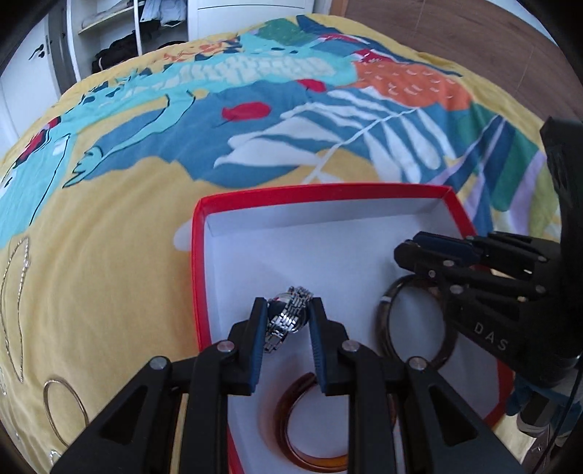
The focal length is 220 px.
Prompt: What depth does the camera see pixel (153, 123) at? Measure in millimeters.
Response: I'd estimate 217mm.

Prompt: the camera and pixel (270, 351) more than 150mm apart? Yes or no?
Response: no

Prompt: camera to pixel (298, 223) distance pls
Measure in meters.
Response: That's 0.16m.

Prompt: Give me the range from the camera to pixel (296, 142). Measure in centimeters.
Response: Pixel (296, 142) sits about 20cm away.

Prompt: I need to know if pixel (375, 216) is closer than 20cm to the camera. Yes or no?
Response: yes

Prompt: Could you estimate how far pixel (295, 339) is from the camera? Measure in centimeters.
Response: 13cm, roughly.

